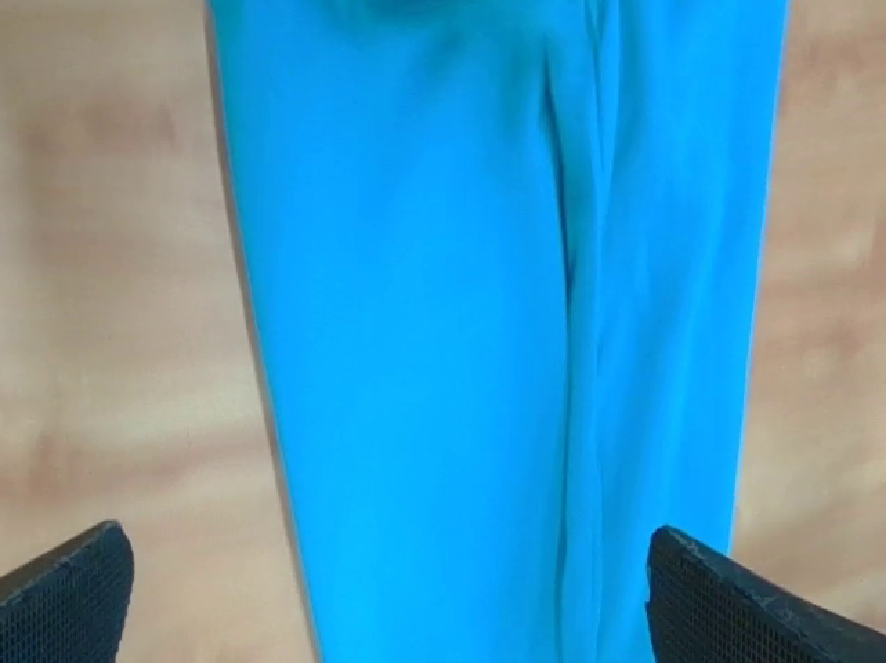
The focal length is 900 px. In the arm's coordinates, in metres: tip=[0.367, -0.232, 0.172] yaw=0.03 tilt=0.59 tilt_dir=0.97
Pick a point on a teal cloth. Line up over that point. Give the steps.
Teal cloth: at (498, 82)
Going straight down, the gripper lands at: (205, 299)
Offset right in the picture: about 0.098 m
Offset up in the picture: about 0.065 m
Picture right, in the arm's axes = (cos(yaw), sin(yaw)) = (cos(0.03), sin(0.03)) = (1.000, 0.030)
Picture up, in the arm's axes = (-sin(yaw), cos(yaw)) = (-0.030, 1.000)
Move = offset right * picture right + offset up * picture up = 0.098 * (1.000, 0.030) + 0.065 * (-0.030, 1.000) = (0.096, 0.068) m
New position = tip + move = (0.367, -0.232) + (0.096, 0.068) = (0.463, -0.164) m
Length of the move = sqrt(0.096^2 + 0.068^2) = 0.118 m
Lined up to begin with (within 0.02 m)? 0.118 >= 0.02, so no
